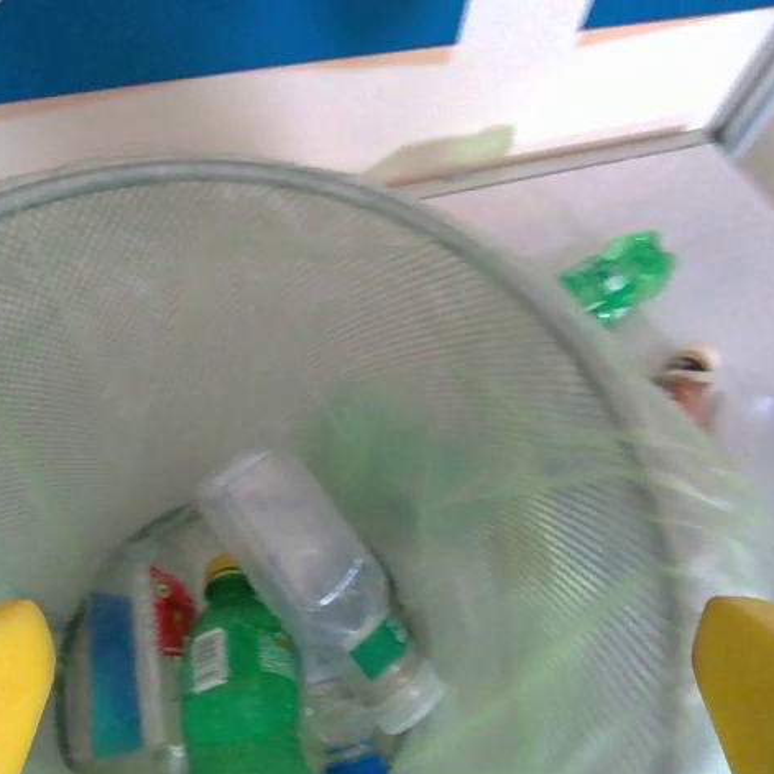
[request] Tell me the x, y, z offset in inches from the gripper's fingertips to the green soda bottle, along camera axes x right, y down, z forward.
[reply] (-2.5, 4.7, 9.0)
